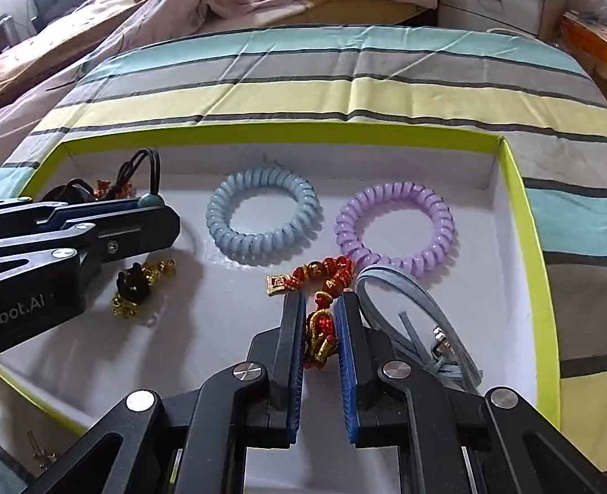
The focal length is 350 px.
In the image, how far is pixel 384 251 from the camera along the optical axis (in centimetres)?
14.9

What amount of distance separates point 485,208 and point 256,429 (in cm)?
14.3

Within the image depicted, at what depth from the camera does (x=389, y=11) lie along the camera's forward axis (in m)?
0.889

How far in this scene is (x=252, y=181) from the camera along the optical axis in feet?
0.588

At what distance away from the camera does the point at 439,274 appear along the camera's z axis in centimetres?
13.9

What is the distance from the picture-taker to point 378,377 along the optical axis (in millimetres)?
78

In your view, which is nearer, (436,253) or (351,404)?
(351,404)

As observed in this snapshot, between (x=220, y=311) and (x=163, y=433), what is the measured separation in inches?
3.11

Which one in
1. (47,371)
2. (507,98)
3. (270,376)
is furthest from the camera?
(507,98)

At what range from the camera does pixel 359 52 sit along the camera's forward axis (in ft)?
0.871

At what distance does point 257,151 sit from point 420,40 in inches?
8.37

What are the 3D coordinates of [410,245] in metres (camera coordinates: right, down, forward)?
(0.047, 0.000, 0.149)

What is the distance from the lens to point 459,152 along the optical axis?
14.9 cm

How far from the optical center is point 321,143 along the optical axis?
16.5cm

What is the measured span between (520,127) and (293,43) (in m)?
0.219

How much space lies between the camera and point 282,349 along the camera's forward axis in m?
0.092

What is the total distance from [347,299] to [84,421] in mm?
127

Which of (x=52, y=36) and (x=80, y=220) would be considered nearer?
(x=80, y=220)

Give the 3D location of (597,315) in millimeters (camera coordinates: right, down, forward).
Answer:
(130, 34, 112)

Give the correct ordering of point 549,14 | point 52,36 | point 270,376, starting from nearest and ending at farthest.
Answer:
point 270,376
point 549,14
point 52,36

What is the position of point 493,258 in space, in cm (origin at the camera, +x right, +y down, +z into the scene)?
(8.4, 0.7, 13.9)

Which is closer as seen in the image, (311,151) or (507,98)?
(311,151)

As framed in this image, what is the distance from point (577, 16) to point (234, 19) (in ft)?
4.077
